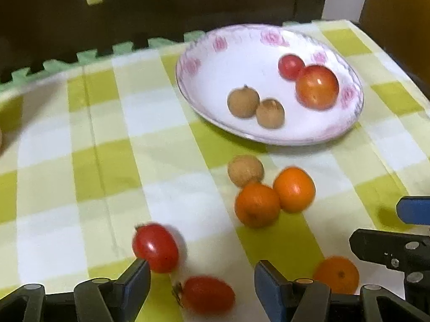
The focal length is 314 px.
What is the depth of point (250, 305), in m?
0.203
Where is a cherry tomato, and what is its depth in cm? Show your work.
Position in the image: (207, 295)
Opposite edges: (181, 296), (235, 296)
Span in pixels = 235 - 181 = 54 px
Actual span ~ 3.4 cm
Depth = focal length * actual span / span in pixels = 314 * 3.4 / 54 = 19.8 cm
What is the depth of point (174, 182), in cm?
25.6
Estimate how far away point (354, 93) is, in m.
0.275
